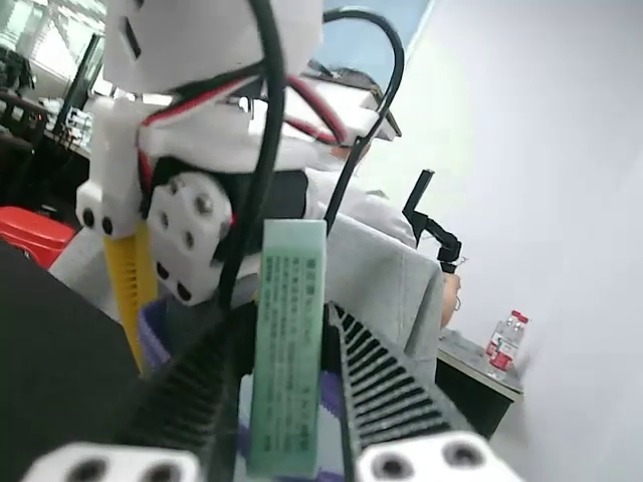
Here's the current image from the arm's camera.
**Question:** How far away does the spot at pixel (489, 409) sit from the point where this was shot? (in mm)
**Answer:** 1610 mm

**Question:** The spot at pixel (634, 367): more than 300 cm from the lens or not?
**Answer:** no

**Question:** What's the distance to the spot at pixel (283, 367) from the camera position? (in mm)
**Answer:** 120 mm

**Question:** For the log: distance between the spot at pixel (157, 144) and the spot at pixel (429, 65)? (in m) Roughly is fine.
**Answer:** 2.28 m

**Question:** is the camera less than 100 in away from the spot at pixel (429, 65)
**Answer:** yes

